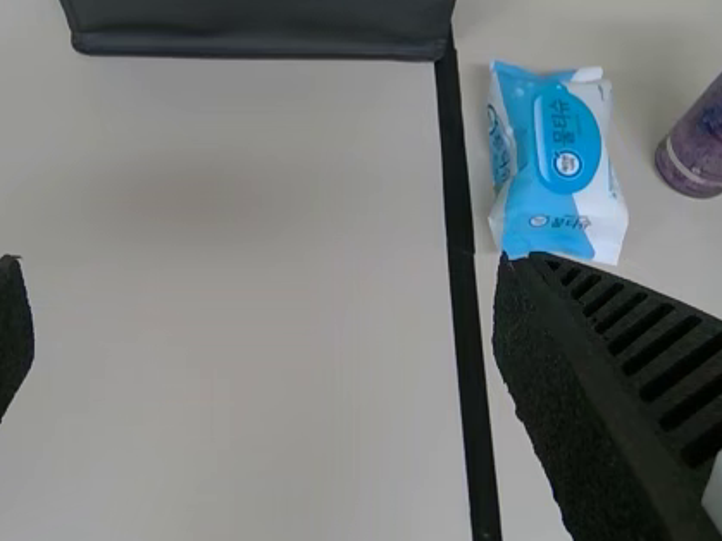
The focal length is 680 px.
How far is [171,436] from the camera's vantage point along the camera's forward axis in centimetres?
41.7

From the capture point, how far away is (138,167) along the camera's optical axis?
48.2 cm

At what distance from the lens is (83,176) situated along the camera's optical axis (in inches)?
18.71

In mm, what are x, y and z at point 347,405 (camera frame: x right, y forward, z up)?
(-9, 434, -85)

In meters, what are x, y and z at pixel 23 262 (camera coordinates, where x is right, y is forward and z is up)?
(-0.232, 0.448, 0.005)

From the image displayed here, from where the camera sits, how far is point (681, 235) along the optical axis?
50.1 centimetres

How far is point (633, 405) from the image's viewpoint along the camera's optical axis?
0.080 meters

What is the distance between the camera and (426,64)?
53.8 cm

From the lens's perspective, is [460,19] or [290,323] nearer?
[290,323]

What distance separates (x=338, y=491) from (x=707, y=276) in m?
0.296

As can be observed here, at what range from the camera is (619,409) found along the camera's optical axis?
3.12 inches

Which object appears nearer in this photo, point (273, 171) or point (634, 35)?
point (273, 171)

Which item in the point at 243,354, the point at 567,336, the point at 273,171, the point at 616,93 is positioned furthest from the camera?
the point at 616,93

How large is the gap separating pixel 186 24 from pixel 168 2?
2.7 cm

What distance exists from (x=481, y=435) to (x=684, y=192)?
238 millimetres

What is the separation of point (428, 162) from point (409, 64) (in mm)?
91

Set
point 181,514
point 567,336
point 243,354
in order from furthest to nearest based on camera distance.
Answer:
point 243,354 → point 181,514 → point 567,336

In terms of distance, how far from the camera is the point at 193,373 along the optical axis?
432 mm

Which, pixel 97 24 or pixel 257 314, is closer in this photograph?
pixel 257 314

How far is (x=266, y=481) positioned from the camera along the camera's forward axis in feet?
1.355

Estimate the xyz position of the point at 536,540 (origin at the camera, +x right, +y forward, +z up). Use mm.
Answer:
(103, 416, -159)

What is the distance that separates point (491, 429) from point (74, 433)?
259mm

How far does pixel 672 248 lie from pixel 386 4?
0.889 ft
